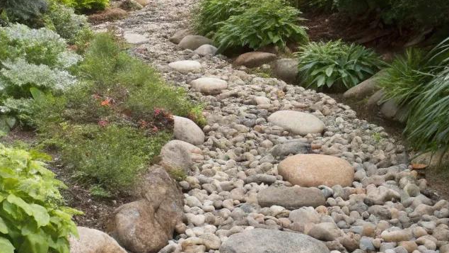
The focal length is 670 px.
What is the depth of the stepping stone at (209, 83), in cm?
631.2
